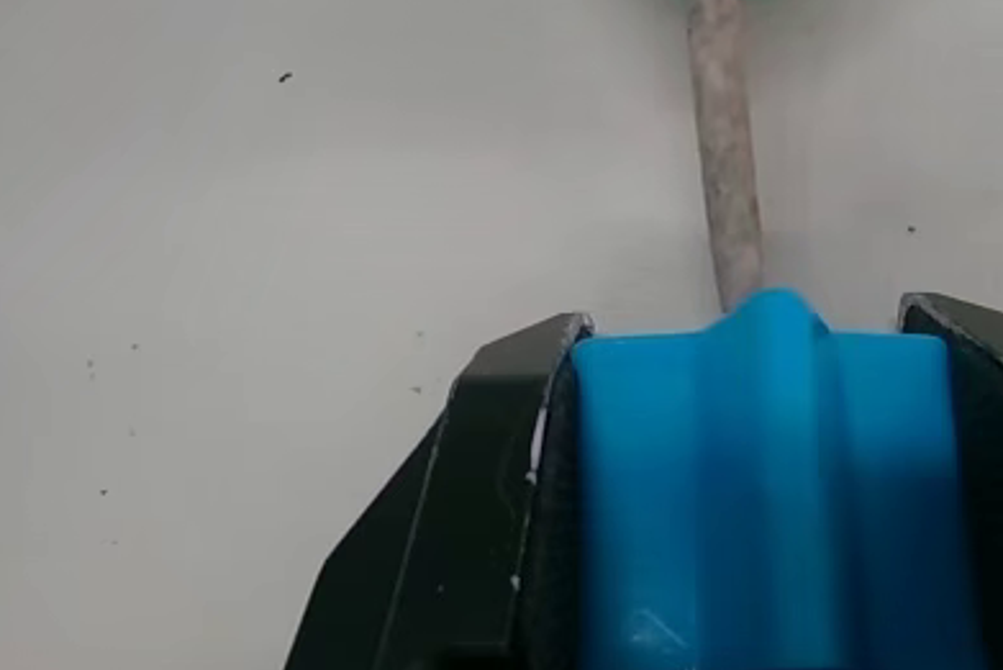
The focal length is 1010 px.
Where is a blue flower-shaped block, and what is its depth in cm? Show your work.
Position in the image: (768, 504)
Edges: (583, 500), (960, 491)
Apparent size = √((960 - 583)² + (500 - 491)²) = 377 px
Physical size ≈ 3.0 cm
Distance from the camera = focal length × physical size / apparent size = 1010 × 3.0 / 377 = 8.0 cm
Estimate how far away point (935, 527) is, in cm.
7.7
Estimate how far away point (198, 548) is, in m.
0.098
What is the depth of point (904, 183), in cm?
10.8
